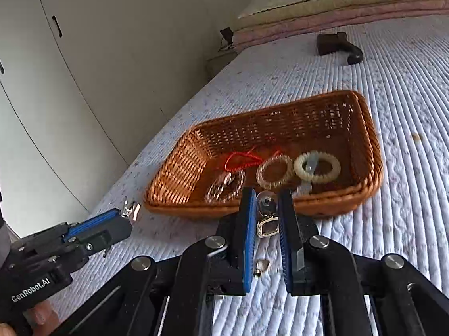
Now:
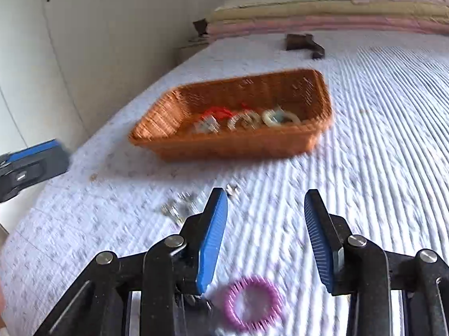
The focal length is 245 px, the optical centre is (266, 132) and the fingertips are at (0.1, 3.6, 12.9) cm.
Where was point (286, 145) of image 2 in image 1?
[325, 209]
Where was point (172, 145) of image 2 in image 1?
[191, 212]
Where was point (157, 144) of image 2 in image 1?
[174, 210]
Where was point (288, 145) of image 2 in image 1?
[327, 208]
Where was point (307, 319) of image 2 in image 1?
out of view
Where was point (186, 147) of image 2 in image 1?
[207, 213]
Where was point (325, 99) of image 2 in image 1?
[371, 143]
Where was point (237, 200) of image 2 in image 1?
[267, 278]
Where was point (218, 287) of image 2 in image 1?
out of view
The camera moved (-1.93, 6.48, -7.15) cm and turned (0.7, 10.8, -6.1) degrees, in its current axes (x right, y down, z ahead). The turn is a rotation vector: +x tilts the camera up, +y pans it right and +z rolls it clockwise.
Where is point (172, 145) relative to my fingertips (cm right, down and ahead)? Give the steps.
In image 1: (191, 212)
Lens distortion: too large to triangulate
Estimated depth ≈ 29.5 cm
Right of the camera ≈ -12.0 cm
Down from the camera ≈ 1.6 cm
From the fingertips = (right, down, depth) − fingertips = (-12.0, 1.6, 29.5) − (0.1, 3.6, 12.9) = (-12.1, -2.0, 16.6) cm
Between the fingers? no
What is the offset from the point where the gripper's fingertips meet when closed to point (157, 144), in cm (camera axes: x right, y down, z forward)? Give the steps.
In image 1: (174, 210)
Lens distortion: too large to triangulate
Estimated depth ≈ 29.9 cm
Right of the camera ≈ -14.4 cm
Down from the camera ≈ 1.6 cm
From the fingertips = (right, down, depth) − fingertips = (-14.4, 1.6, 29.9) − (0.1, 3.6, 12.9) = (-14.5, -2.0, 17.0) cm
Between the fingers? no
